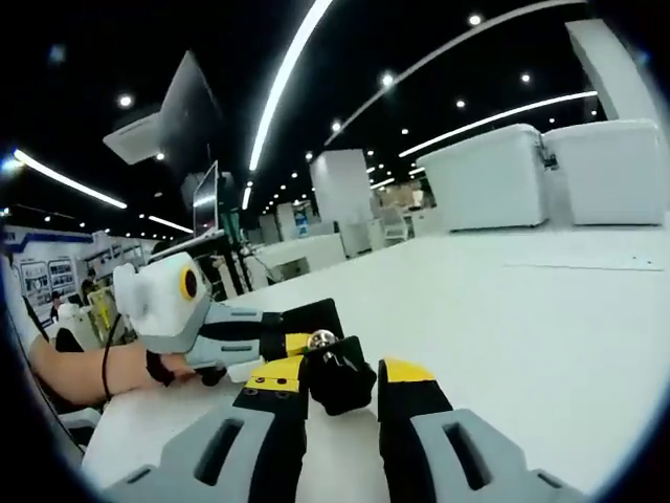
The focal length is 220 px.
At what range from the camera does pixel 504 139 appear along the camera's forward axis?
1.347ft

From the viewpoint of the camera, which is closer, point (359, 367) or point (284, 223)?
point (359, 367)

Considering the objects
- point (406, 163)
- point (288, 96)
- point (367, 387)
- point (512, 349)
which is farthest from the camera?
point (406, 163)

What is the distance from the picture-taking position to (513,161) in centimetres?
42.0

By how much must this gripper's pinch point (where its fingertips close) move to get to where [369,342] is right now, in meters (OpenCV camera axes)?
(0.012, 0.034, 0.079)

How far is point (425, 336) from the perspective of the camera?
18.9 centimetres

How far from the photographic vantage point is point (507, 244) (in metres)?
0.40

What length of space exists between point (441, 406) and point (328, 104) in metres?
3.93

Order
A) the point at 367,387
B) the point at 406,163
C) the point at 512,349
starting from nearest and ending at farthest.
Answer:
the point at 367,387 < the point at 512,349 < the point at 406,163

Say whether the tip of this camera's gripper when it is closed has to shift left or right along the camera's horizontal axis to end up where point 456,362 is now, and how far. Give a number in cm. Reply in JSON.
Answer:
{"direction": "right", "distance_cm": 7.4}

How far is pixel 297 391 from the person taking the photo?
7.1 centimetres

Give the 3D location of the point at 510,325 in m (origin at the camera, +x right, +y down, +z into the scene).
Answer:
(0.151, 0.067, 0.154)

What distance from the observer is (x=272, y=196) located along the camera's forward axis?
16.511 feet

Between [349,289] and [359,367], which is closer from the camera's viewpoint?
[359,367]

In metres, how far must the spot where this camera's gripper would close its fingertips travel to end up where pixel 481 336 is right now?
0.11

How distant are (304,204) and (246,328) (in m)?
5.06

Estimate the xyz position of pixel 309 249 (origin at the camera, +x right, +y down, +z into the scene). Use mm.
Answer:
(-346, -29, 2086)

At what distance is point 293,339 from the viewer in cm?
16.7

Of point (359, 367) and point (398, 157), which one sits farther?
point (398, 157)

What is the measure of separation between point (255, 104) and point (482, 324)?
11.051 ft

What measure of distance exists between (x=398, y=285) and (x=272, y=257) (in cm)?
174.7

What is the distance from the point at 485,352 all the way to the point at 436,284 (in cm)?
18.3

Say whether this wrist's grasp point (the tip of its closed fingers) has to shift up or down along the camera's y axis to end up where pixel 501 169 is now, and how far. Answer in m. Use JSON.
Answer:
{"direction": "up", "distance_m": 0.284}

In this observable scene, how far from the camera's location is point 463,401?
99mm

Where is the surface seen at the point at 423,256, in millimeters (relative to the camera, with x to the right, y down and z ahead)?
(189, 8, 516)

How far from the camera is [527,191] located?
42.3 cm

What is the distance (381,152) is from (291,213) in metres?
2.56
